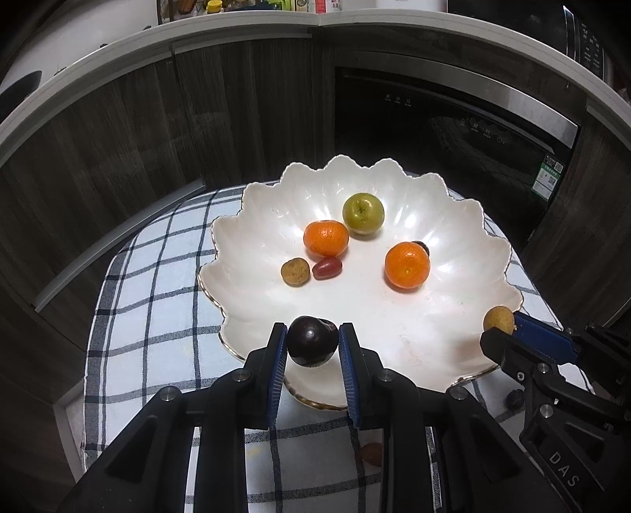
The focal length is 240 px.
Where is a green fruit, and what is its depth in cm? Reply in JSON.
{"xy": [362, 212], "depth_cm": 25.2}
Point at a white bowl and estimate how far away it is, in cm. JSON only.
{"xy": [424, 334], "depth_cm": 19.8}
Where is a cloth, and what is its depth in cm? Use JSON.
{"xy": [154, 337], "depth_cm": 20.5}
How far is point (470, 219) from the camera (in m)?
0.224
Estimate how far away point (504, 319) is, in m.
0.107
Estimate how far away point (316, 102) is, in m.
0.578
